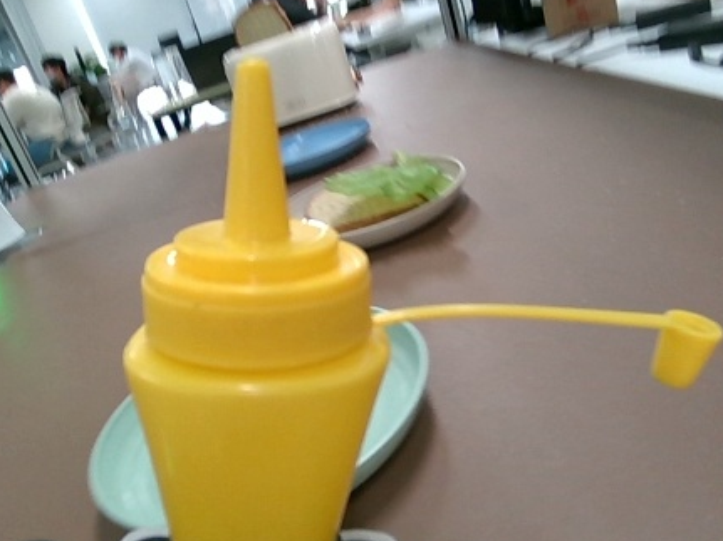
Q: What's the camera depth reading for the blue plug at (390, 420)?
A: I can't find the blue plug in this picture.
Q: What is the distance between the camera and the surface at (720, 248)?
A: Roughly 41.7cm.
